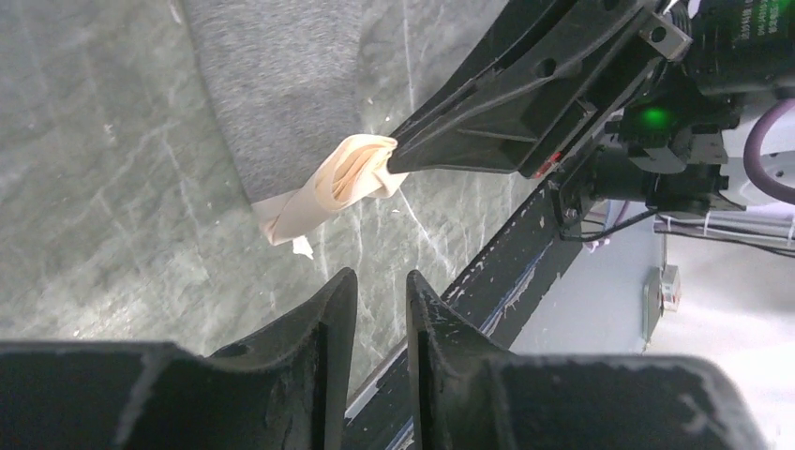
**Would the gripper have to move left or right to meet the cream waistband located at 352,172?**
Pretty sure it's left.

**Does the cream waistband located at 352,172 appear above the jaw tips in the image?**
Yes.

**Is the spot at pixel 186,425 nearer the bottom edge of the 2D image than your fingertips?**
Yes.

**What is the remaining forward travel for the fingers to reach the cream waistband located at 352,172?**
Still 51 mm.

